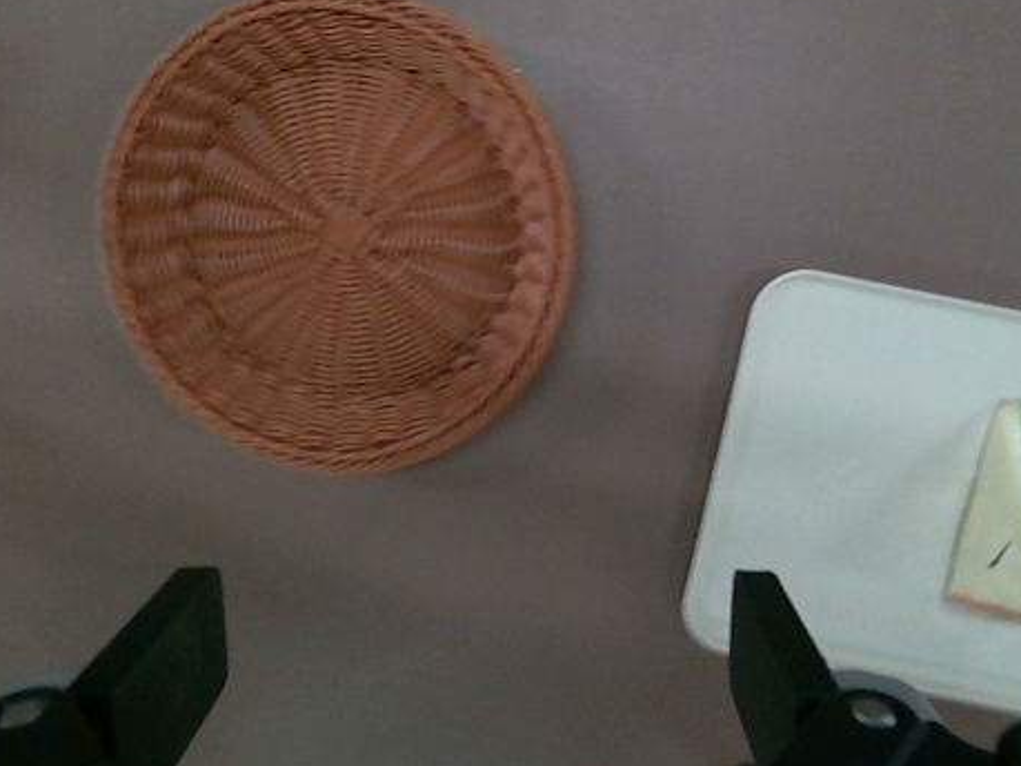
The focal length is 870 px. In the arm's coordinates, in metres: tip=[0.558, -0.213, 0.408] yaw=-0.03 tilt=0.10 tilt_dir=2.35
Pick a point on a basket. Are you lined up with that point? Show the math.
Basket: pixel (341, 230)
Where the gripper would land: (571, 321)
Gap right in the image ≈ -0.147 m
Gap up in the image ≈ 0.061 m
Image right, in the arm's axes = (cos(yaw), sin(yaw)) = (cos(-0.03), sin(-0.03)) = (1.000, -0.030)
Image up, in the arm's axes = (-sin(yaw), cos(yaw)) = (0.030, 1.000)
Move = gap right × image right + gap up × image up = -0.147 × (1.000, -0.030) + 0.061 × (0.030, 1.000) = (-0.145, 0.065) m
Target = tip + move = (0.558, -0.213) + (-0.145, 0.065) = (0.413, -0.148) m
Distance to move = √((-0.145)² + 0.065²) = 0.159 m
Lined up (within 0.02 m)? 0.159 ≥ 0.02, so no
